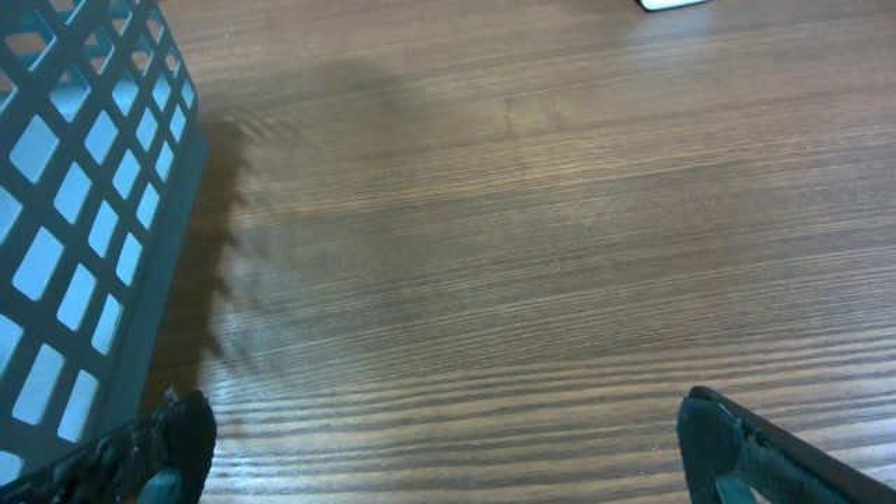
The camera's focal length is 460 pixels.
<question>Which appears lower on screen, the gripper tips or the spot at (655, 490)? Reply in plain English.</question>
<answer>In the shot, the spot at (655, 490) appears lower than the gripper tips.</answer>
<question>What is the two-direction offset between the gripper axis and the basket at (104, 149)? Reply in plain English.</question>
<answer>Go 16.2 centimetres left and 2.3 centimetres up.</answer>
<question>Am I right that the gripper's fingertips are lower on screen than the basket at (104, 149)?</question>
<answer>Yes.</answer>
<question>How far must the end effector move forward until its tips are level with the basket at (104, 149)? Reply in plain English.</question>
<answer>About 13.9 centimetres along the axis.</answer>
